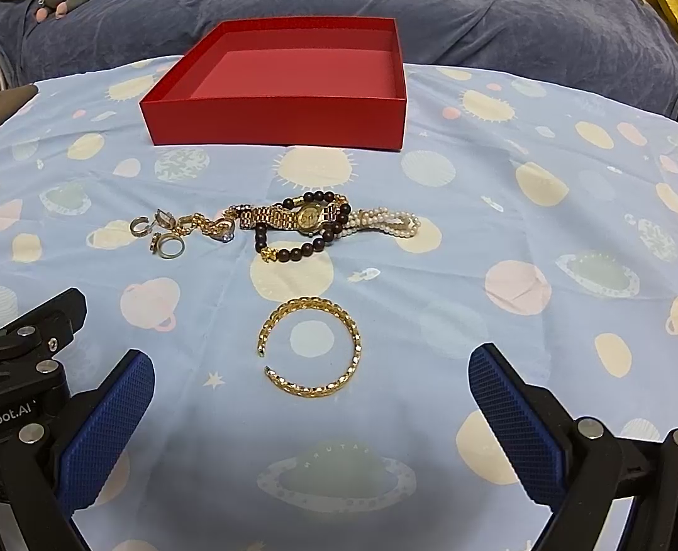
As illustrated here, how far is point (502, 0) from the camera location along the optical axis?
2.356ft

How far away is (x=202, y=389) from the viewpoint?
0.193m

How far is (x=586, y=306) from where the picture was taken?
0.746ft

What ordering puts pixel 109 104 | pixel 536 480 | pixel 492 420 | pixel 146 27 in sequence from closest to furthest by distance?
pixel 536 480
pixel 492 420
pixel 109 104
pixel 146 27

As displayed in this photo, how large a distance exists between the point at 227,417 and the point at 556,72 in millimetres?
984

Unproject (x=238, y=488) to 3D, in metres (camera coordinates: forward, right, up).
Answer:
(0.163, -0.046, -0.105)

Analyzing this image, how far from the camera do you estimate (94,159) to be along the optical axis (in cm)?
31.4

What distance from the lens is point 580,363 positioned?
0.203 metres

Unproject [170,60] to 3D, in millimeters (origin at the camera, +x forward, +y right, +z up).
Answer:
(450, -238, 302)

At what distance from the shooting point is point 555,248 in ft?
0.847

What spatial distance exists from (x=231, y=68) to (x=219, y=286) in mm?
335

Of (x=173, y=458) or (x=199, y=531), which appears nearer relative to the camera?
(x=199, y=531)

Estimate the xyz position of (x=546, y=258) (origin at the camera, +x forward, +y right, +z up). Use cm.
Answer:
(25.3, 15.1, 0.9)

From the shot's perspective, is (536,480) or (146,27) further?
(146,27)

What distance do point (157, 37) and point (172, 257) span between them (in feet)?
2.838

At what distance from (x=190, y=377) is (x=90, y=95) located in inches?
17.14

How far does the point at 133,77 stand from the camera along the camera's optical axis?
16.61 inches

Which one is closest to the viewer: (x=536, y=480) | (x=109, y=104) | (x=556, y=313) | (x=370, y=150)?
(x=536, y=480)

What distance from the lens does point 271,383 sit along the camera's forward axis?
199 millimetres

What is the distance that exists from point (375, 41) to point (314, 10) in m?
0.425

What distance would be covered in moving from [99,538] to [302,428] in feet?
0.415

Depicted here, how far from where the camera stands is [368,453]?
0.584ft

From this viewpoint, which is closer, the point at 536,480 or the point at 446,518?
the point at 536,480
